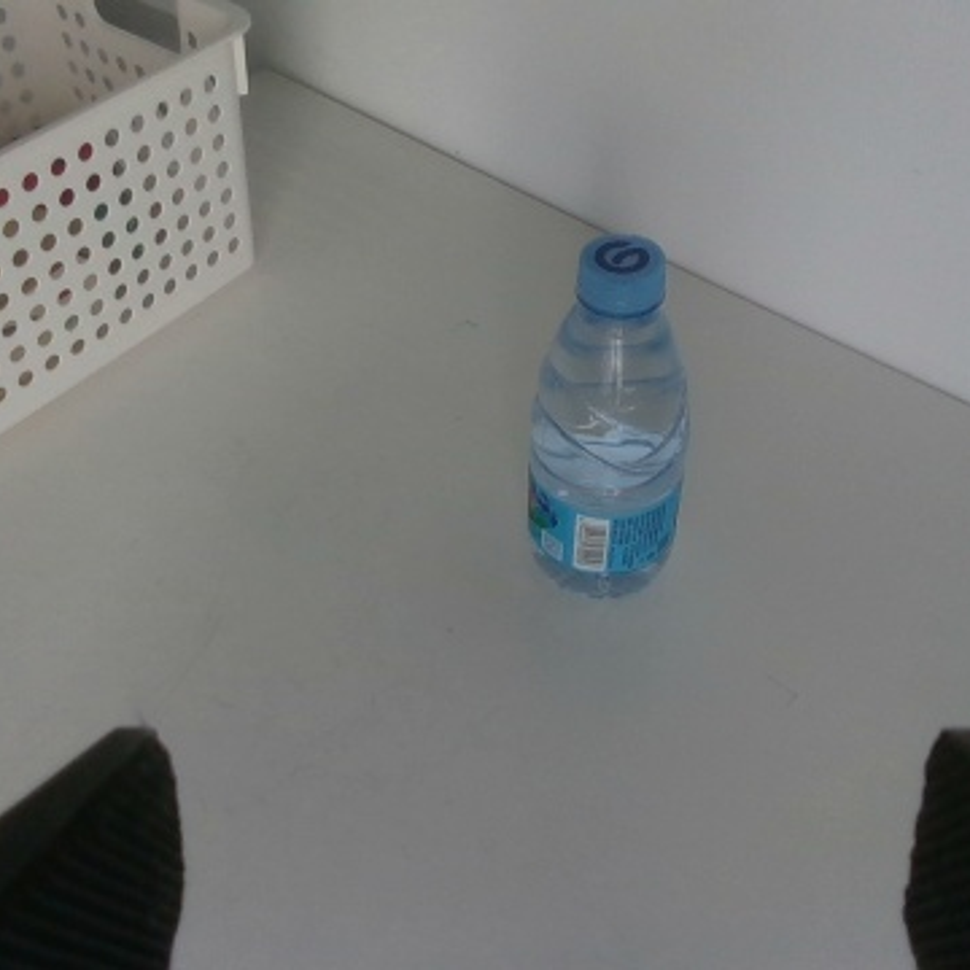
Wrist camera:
Q: What is the projected distance from the fingertips to the bottle seen at (607, 429) along the approach direction? I need it in centimetres.
A: 33.7 cm
Q: By how much, and which way, is the bottle seen at (607, 429) off to the side of the gripper? I need it in centimetres.
A: 3.9 cm right
